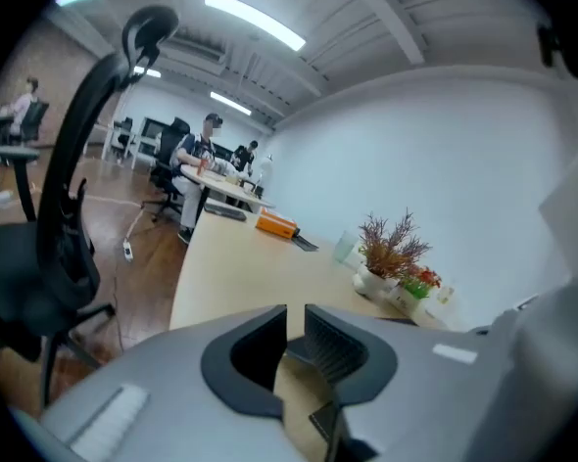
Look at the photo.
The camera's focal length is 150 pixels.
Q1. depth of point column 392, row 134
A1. Maybe 1039 millimetres.

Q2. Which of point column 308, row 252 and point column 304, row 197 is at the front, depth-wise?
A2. Point column 308, row 252 is closest.

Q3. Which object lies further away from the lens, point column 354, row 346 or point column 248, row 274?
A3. Probably point column 248, row 274.

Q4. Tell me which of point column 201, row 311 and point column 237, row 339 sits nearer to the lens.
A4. Going with point column 237, row 339.

